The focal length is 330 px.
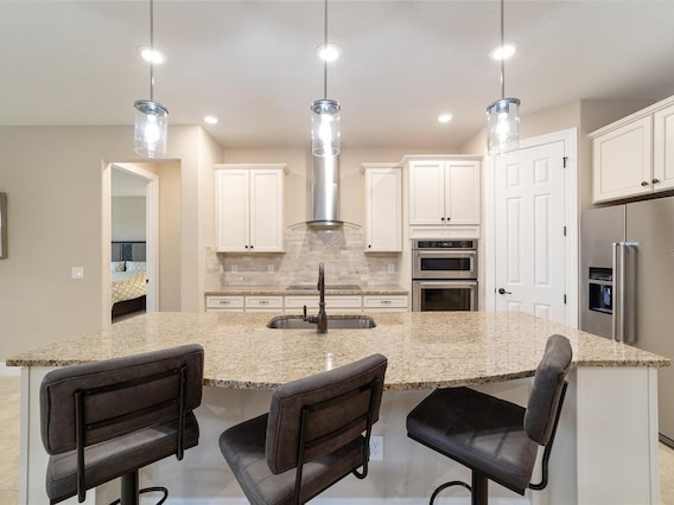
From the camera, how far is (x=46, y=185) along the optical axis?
3.37m

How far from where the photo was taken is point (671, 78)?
251 centimetres

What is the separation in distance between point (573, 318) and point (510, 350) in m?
1.94

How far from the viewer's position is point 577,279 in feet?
9.12

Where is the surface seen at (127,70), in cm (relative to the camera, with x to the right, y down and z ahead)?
(-152, -132, 234)

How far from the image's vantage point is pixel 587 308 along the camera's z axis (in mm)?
2715

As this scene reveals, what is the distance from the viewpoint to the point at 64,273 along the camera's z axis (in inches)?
134

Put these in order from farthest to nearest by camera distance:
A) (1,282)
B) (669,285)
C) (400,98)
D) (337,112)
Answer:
(1,282) > (400,98) > (669,285) > (337,112)

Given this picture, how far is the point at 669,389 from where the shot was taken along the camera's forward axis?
7.11 ft

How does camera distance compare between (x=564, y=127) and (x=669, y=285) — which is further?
(x=564, y=127)

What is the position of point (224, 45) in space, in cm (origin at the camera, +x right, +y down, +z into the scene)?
(-72, -133, 207)

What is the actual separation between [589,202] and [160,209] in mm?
4897

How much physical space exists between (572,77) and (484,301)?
2075mm

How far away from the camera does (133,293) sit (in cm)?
591

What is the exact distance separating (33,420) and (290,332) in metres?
1.08

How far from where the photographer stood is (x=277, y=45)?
2076mm

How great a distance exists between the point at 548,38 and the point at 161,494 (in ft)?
11.0

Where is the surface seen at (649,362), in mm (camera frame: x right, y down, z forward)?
(1175, 412, 1240)

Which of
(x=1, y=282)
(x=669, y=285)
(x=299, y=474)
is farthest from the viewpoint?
(x=1, y=282)

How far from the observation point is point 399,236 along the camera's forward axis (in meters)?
3.88

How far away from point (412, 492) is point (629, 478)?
881mm

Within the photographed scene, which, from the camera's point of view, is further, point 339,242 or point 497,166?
point 339,242

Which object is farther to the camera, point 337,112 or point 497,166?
point 497,166
